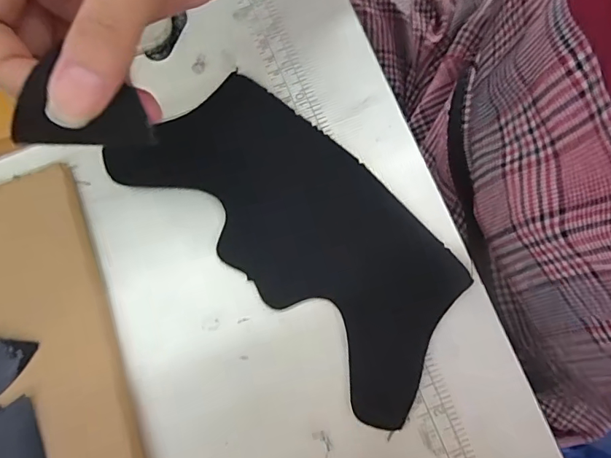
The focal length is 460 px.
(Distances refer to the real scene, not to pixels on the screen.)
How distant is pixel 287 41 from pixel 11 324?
0.240 meters

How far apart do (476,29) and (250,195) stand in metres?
0.252

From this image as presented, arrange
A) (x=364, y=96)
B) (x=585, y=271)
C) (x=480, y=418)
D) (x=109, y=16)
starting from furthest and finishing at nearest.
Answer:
(x=364, y=96)
(x=480, y=418)
(x=585, y=271)
(x=109, y=16)

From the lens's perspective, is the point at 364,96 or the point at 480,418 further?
the point at 364,96

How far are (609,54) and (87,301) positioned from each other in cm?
29.1

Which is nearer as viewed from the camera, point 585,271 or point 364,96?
point 585,271

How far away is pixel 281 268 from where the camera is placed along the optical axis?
0.909 ft

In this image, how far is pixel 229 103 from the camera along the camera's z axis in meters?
0.290

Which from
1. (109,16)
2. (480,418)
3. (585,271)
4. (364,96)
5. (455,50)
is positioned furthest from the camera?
(455,50)

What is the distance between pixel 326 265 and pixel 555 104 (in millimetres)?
150

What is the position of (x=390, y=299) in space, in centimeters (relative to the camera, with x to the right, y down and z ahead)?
(5.0, 4.1, 27.2)

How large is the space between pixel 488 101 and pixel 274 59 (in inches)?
5.50

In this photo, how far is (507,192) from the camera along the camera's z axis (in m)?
0.275

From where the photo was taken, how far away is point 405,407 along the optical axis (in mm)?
257

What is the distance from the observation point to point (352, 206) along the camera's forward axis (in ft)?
0.925

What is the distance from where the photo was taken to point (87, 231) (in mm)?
275

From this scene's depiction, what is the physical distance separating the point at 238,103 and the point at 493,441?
0.249 m

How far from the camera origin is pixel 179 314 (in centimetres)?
27.2

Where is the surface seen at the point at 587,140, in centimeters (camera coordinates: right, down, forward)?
(14.0, -4.4, 22.9)

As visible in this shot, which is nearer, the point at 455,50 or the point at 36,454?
the point at 36,454

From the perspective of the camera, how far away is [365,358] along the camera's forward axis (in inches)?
10.44

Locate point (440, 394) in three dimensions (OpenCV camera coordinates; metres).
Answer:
(0.077, 0.095, 0.265)

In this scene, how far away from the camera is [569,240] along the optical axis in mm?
237
